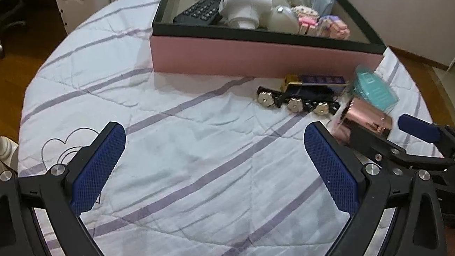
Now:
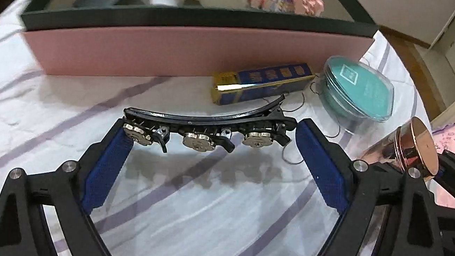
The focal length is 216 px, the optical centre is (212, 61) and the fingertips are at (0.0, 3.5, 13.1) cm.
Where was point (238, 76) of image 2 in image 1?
[300, 78]
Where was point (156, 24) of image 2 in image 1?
[250, 40]
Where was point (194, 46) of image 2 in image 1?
[272, 57]
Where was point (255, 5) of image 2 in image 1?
[302, 31]
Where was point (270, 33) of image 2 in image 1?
[319, 50]
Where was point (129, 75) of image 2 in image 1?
[226, 75]
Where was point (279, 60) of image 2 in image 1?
[323, 69]
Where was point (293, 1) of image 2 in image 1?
[330, 29]
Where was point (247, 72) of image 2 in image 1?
[305, 76]
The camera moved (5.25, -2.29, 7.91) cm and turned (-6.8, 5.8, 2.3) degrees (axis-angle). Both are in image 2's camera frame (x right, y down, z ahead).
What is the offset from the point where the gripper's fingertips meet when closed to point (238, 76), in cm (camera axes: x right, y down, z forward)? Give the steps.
In image 1: (300, 78)
Lens distortion: too large to triangulate
Depth: about 14.5 cm
Right of the camera = (x - centre x) * depth / focal length = (238 - 212) * 14.5 / 216 = 1.7 cm
Down from the camera = (y - centre y) * depth / focal length = (76 - 61) * 14.5 / 216 = 1.0 cm
Offset = (right, down, depth) - fingertips = (1.7, 1.0, 14.5) - (0.0, 3.5, 13.1) = (1.7, -2.5, 1.4) cm
If I closed now, would that point be between the fingertips? no
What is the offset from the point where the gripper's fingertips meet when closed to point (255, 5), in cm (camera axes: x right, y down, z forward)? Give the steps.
In image 1: (302, 31)
Lens distortion: too large to triangulate
Depth: about 21.4 cm
Right of the camera: about 4.4 cm
Down from the camera: about -5.7 cm
Offset = (right, down, depth) - fingertips = (4.4, -5.7, 21.4) - (0.0, 3.5, 13.1) = (4.4, -9.2, 8.3) cm
If I closed now, would that point be between the fingertips? no
